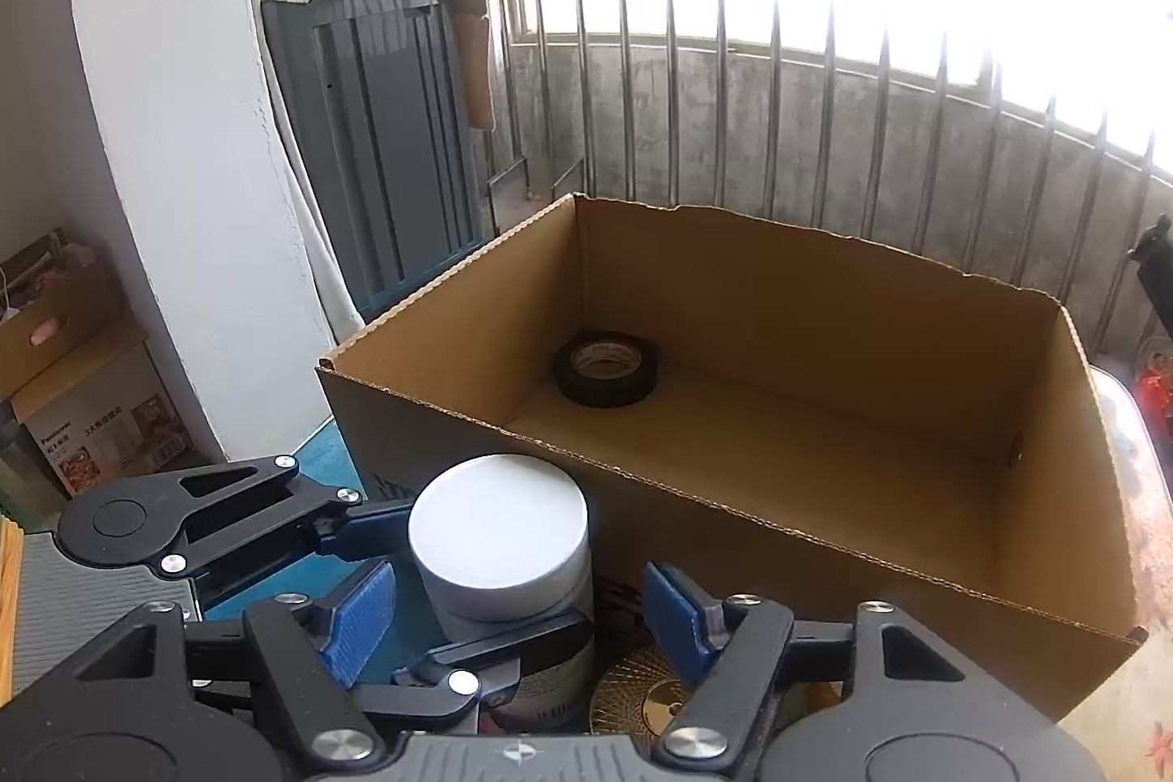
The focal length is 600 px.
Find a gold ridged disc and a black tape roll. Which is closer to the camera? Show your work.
Gold ridged disc: pixel (639, 694), depth ≈ 18.4 cm
Black tape roll: pixel (603, 368), depth ≈ 38.2 cm
Comparison: 18.4 < 38.2
Closer: gold ridged disc
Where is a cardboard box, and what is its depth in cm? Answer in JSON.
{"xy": [859, 419], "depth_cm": 32.7}
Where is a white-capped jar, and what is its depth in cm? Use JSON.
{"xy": [500, 525], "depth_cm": 14.4}
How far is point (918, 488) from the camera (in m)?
0.279
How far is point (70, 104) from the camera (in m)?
0.588
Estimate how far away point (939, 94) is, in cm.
100.9
